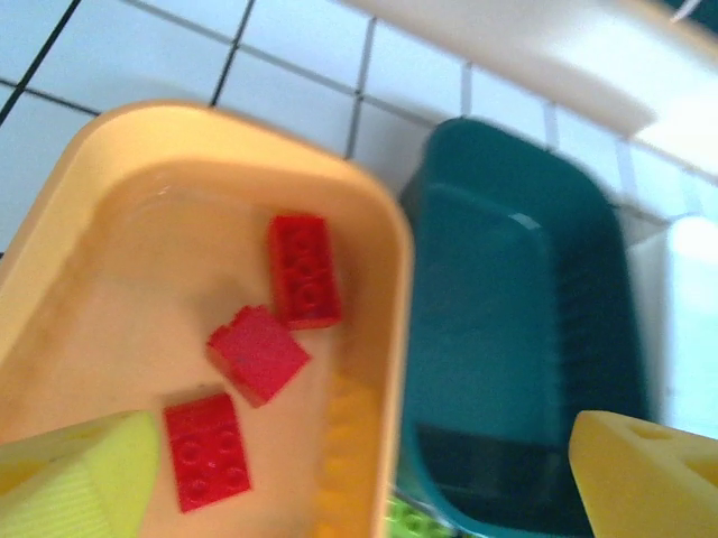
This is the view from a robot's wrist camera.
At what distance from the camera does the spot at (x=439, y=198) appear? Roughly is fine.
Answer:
Approx. 336 millimeters
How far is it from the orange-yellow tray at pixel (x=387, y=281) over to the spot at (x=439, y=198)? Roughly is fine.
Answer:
Approx. 128 millimeters
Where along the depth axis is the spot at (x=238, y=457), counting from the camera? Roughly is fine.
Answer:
Approx. 204 millimeters
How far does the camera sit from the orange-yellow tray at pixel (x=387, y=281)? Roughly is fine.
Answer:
Approx. 234 millimeters
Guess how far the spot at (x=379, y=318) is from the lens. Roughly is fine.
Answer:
Approx. 229 millimeters
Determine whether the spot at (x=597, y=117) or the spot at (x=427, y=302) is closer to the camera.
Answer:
The spot at (x=427, y=302)
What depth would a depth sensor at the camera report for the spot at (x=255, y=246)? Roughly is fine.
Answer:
Approx. 266 millimeters
